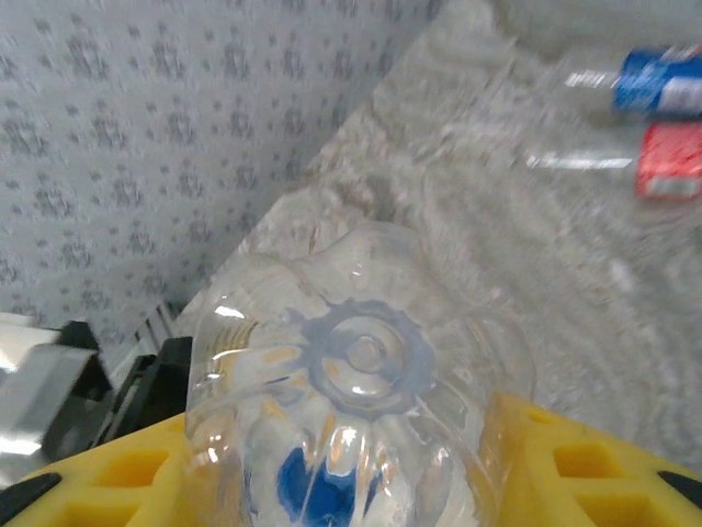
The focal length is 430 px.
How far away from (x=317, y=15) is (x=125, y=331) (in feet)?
1.908

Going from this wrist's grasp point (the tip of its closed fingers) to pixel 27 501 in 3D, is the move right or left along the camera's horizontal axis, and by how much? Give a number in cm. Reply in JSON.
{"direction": "left", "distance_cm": 4.4}

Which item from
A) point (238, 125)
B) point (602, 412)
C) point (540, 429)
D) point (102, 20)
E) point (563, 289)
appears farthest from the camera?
point (238, 125)

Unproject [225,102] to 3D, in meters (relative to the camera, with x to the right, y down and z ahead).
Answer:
(-0.176, -0.224, 0.591)

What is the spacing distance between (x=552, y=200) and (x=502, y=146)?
9.4 centimetres

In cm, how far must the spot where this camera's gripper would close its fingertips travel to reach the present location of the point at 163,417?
16.8

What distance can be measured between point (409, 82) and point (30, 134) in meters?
0.483

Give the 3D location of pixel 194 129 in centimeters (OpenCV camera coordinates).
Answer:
(-21.8, -18.6, 58.9)

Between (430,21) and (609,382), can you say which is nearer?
(609,382)

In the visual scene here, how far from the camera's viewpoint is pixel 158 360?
230 millimetres

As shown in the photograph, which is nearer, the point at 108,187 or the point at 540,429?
the point at 540,429

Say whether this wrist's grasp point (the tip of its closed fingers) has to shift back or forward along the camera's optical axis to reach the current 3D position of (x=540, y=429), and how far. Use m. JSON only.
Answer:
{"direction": "back", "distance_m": 0.017}

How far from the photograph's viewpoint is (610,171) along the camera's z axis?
16.93 inches

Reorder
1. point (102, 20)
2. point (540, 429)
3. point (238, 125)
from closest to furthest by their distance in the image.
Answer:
1. point (540, 429)
2. point (102, 20)
3. point (238, 125)

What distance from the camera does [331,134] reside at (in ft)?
2.387

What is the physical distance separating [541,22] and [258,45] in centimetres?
36.8

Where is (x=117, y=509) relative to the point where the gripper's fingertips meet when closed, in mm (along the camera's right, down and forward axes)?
(-33, -2, -36)

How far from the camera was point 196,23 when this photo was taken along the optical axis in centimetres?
51.6

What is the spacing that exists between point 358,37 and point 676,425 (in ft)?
2.030

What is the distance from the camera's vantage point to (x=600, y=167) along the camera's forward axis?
43.6cm

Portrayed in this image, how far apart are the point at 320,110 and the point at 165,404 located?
1.851ft

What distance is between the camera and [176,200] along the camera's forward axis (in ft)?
2.076

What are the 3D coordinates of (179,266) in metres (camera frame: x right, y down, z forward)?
(-0.285, 0.004, 0.704)

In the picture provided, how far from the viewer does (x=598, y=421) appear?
0.362 metres

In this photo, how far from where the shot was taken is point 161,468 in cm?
6.5

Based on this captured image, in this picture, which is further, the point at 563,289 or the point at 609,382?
the point at 563,289

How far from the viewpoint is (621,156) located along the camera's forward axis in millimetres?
429
